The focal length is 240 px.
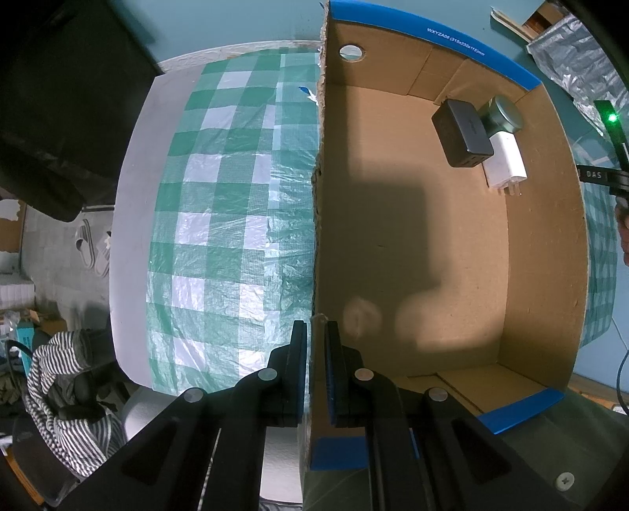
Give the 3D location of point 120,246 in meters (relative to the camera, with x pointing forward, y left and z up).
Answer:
(0.200, 0.209, 0.020)

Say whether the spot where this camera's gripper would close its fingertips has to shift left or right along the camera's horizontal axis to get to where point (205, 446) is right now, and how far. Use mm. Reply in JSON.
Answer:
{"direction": "left", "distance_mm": 33}

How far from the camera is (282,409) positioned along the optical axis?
0.067 metres

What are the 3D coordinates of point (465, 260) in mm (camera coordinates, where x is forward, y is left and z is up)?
(207, -153, 4)

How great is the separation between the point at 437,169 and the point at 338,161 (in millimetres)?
104

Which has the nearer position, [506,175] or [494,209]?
[506,175]

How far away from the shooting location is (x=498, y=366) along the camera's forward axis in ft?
0.643

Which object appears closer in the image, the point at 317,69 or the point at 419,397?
the point at 419,397

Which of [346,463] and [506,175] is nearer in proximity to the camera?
[346,463]

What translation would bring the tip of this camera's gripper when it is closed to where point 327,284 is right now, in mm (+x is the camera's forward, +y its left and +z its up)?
(72, -13, 18)

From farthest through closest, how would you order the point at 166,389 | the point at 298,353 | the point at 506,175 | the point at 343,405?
the point at 166,389
the point at 506,175
the point at 298,353
the point at 343,405

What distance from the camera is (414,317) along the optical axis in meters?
0.205

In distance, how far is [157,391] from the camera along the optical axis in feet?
0.656

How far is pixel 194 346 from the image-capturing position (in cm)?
20.2

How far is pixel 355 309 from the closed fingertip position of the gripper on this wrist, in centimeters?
8.2

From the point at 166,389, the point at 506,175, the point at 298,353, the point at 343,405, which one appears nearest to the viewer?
the point at 343,405

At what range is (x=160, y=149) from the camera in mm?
204

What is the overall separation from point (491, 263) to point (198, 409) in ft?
0.907

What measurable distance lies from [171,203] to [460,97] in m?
0.330

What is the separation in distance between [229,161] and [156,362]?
21.9cm

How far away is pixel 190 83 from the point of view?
20.6cm

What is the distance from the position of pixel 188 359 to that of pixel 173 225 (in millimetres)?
131

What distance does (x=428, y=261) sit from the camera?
206 millimetres

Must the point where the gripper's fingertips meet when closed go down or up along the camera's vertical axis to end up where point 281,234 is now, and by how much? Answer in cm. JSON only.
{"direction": "up", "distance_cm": 6.1}

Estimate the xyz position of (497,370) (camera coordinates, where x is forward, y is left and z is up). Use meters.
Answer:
(0.188, -0.204, -0.116)

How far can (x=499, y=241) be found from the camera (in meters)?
0.208

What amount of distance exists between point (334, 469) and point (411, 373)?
5.54 inches
